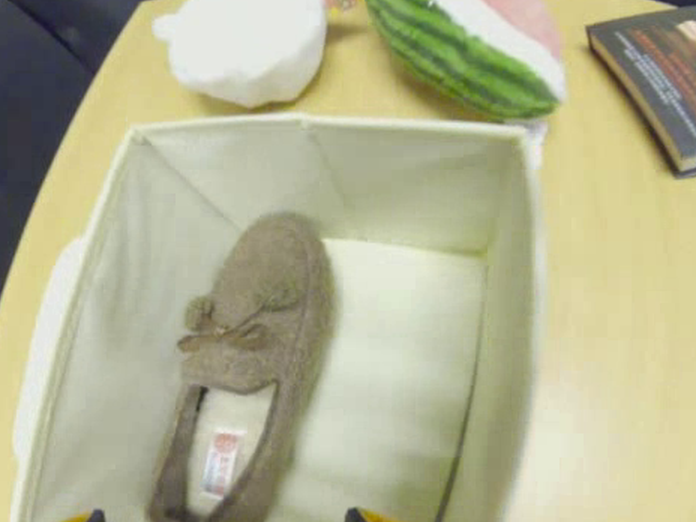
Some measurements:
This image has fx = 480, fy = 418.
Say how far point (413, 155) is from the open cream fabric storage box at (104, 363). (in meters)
0.187 m.
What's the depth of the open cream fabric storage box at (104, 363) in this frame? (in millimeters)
211 mm.
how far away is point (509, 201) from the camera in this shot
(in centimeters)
22.2 cm.
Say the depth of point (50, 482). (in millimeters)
168 mm.
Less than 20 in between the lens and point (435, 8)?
Yes.
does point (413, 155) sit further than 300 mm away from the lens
No.
